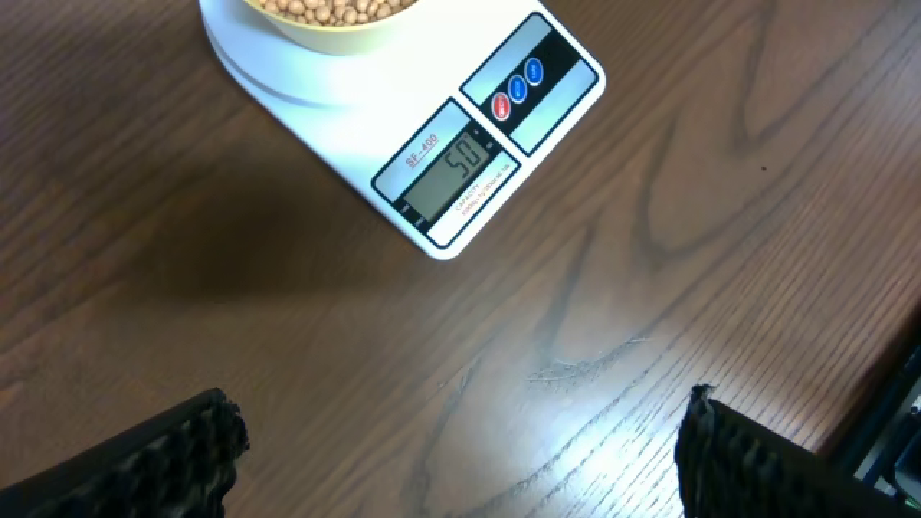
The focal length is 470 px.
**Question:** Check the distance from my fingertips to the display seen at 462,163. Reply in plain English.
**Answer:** About 189 mm straight-line.

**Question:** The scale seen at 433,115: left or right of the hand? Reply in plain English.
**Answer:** Easy: left.

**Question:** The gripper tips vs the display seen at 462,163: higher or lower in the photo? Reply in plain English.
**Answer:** In the photo, the gripper tips appear lower than the display seen at 462,163.

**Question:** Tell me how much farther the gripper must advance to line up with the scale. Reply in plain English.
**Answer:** 197 mm or so.

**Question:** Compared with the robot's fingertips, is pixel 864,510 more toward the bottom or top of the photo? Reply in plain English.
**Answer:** Pixel 864,510 is nearer the bottom of the photo than the robot's fingertips.

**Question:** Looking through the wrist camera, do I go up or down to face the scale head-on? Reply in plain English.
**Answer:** Needs to go up.

